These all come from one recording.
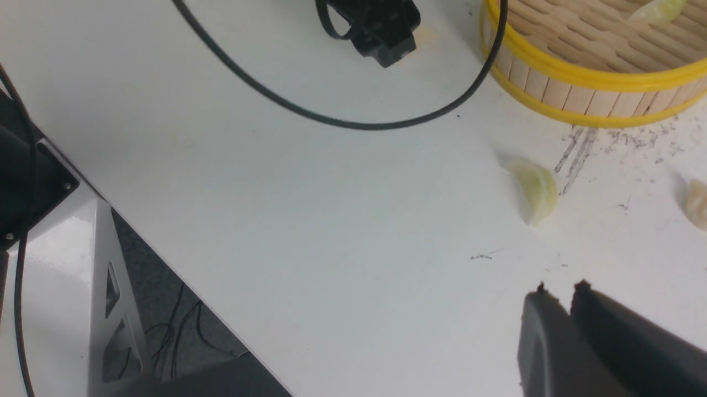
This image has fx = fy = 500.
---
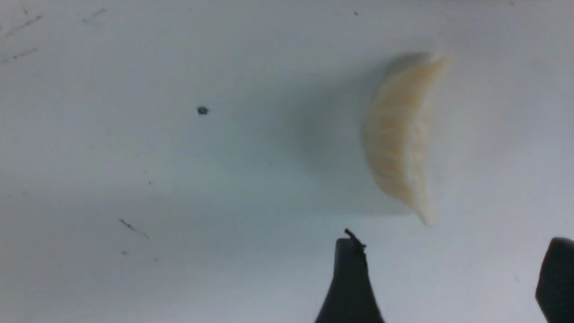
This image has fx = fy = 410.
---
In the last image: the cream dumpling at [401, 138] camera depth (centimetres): 15.0
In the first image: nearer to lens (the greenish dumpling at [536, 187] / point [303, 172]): greenish dumpling at [536, 187]
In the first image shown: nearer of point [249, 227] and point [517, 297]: point [517, 297]
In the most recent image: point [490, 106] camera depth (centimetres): 15.0
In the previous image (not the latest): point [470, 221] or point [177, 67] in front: point [470, 221]
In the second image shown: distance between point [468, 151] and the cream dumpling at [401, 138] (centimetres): 2.7
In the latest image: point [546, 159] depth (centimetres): 15.1
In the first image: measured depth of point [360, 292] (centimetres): 41.8
